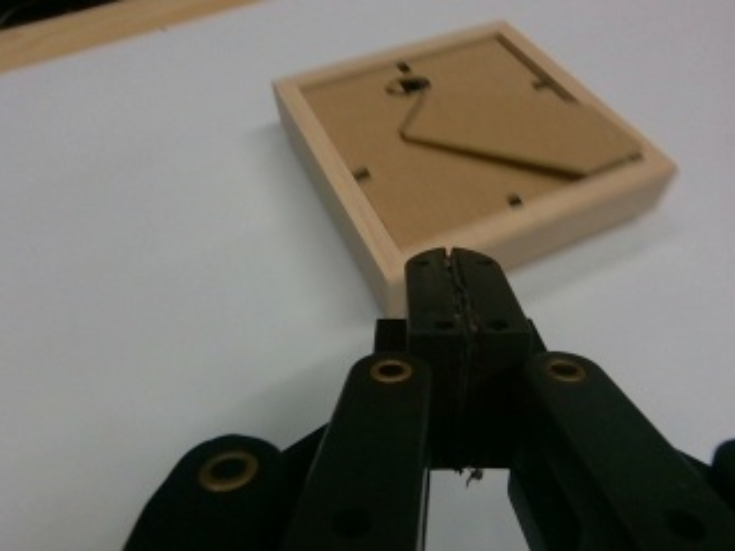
Out of the surface at <86, 26> and the surface at <86, 267>, which is closer in? Tell me briefly.
The surface at <86, 267>, I think.

Guess how far the surface at <658, 95> is from the lens. In cm, please. Tell me briefly.
Maybe 24.8 cm.

Compare the depth of the surface at <219, 90> and the surface at <115, 485>; which is closer to the camera? Tell me briefly.
The surface at <115, 485> is the nearer one.

How far away from the viewer does the surface at <584, 338> sit (cm)? Tell me briefly.
Looks like 17.2 cm.

Is the separation between the surface at <180, 359> and the camera under 40 cm? Answer yes or no.
Yes

I'm wondering how far the surface at <180, 359> is from the surface at <658, 95>. In cm, please. Tell me briefly.
Close to 25.8 cm.

